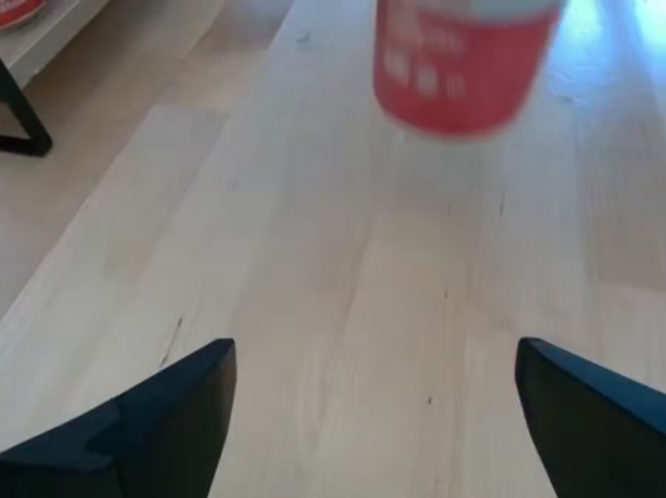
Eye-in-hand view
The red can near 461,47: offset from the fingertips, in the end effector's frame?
right by 3.2 cm, up by 7.1 cm and forward by 6.8 cm
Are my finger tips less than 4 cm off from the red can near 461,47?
no
